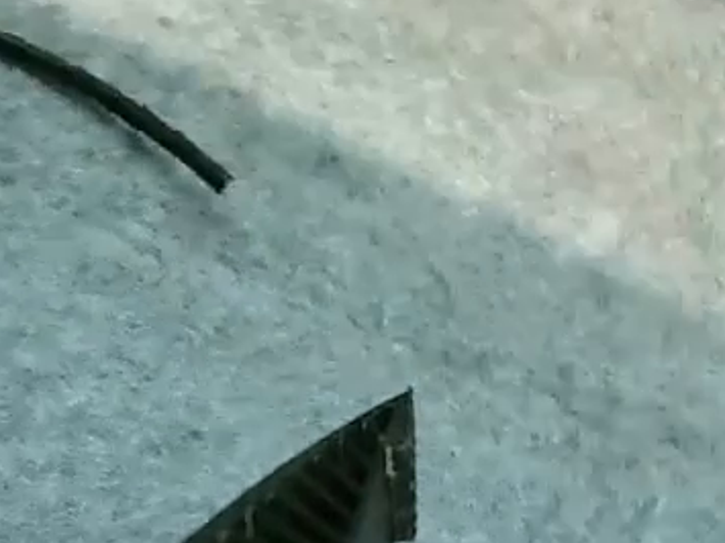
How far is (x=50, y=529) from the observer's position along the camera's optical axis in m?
0.230

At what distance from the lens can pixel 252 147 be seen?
225 mm

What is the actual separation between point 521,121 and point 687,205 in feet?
0.164

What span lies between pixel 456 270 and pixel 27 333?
102 mm

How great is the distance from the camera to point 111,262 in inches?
8.86

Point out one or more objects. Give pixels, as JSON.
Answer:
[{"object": "black cable", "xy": [39, 66]}]

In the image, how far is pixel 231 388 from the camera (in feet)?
0.755

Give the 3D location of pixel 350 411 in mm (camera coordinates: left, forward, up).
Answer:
(3, 233, -35)

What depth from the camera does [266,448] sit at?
0.232 metres

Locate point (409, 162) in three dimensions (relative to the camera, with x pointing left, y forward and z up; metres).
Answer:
(-0.012, 0.229, 0.027)

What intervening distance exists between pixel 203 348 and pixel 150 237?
1.14 inches

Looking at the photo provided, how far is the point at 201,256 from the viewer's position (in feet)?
0.744

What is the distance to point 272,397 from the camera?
0.758 ft

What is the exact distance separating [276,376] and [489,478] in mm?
61

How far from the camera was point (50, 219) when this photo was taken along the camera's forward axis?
0.223m
